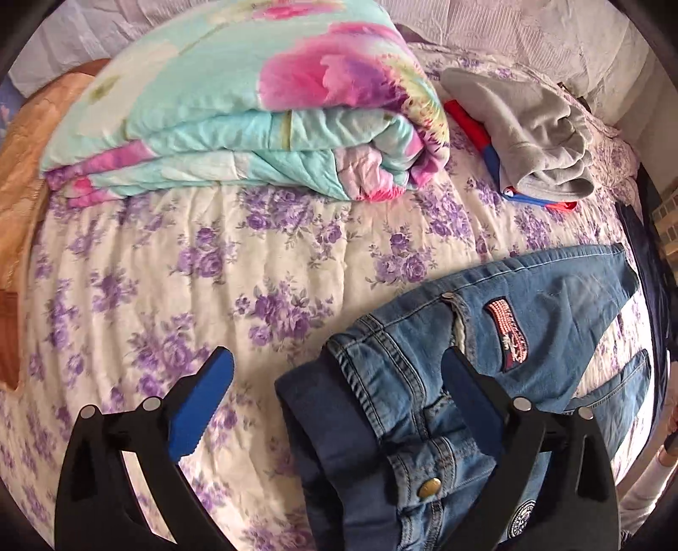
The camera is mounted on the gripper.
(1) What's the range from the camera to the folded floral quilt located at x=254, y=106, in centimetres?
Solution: 14.9
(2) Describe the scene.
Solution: A gripper with two dark jaws is held over a bed covered with a floral sheet. A pair of denim bottoms lies in front of it, with a folded, brightly patterned quilt and a small pile of clothes further back.
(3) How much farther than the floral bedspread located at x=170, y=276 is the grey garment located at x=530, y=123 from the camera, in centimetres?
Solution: 6.7
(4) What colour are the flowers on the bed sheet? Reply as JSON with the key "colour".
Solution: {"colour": "purple"}
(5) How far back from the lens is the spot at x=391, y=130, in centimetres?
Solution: 16.8
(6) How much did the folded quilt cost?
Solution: Can't tell from the photo.
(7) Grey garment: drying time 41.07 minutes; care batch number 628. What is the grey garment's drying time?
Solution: The grey garment's drying time is 41.07 minutes.
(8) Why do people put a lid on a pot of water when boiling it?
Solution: A lid traps heat and steam, so the water boils sooner.
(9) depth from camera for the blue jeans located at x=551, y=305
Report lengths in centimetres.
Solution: 18.1
